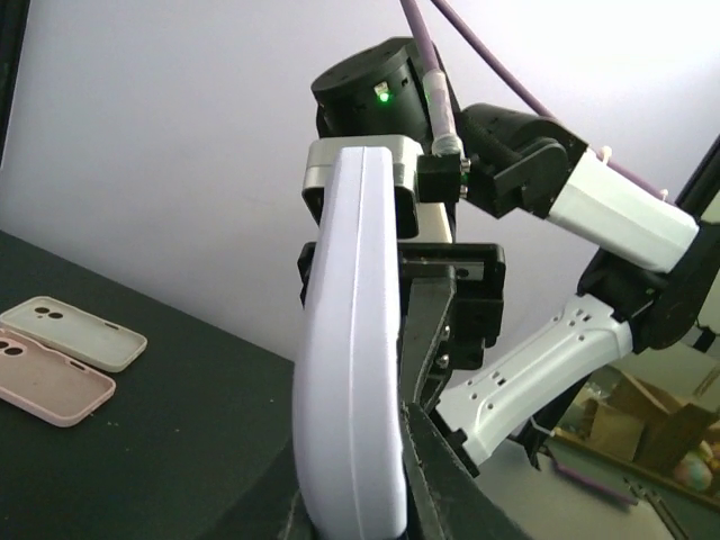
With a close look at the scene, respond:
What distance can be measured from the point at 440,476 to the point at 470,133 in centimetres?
24.5

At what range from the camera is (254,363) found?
652mm

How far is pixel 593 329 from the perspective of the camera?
413 mm

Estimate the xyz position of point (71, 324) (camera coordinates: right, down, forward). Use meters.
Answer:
(-0.366, 0.065, 0.552)

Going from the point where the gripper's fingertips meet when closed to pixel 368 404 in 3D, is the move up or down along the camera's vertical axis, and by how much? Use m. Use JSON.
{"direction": "up", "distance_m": 0.017}

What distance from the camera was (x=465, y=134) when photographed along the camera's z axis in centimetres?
27.0

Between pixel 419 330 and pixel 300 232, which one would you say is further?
pixel 300 232

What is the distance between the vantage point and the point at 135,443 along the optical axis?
0.439m

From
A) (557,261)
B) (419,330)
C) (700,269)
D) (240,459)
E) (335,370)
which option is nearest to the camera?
(335,370)

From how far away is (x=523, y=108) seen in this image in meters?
0.627

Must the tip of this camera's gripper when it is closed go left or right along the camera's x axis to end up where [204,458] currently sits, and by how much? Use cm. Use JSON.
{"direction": "left", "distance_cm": 16.5}

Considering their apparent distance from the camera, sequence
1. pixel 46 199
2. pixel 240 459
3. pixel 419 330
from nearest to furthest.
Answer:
pixel 419 330, pixel 240 459, pixel 46 199

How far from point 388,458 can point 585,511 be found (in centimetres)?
77.4

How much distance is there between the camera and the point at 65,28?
2.155 ft

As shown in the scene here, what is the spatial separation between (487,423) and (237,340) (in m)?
0.418

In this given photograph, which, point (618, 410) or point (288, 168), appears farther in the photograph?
point (618, 410)

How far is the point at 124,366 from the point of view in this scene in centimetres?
52.1

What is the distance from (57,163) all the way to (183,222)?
227 millimetres

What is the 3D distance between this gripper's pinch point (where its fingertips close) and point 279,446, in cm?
46.9

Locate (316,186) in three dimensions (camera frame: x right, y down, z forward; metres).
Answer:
(-0.017, -0.033, 0.168)

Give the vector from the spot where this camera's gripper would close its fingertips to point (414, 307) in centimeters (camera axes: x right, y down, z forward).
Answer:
(2.2, -1.8, 9.7)

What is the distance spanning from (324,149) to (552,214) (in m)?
0.207

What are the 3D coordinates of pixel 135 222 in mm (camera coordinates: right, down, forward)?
(-378, -85, 734)

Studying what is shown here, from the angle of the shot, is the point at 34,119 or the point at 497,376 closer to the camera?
the point at 497,376

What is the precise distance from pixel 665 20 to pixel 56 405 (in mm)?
858

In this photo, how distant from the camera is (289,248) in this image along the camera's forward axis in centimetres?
72.5

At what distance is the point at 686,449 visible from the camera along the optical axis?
2.560 meters
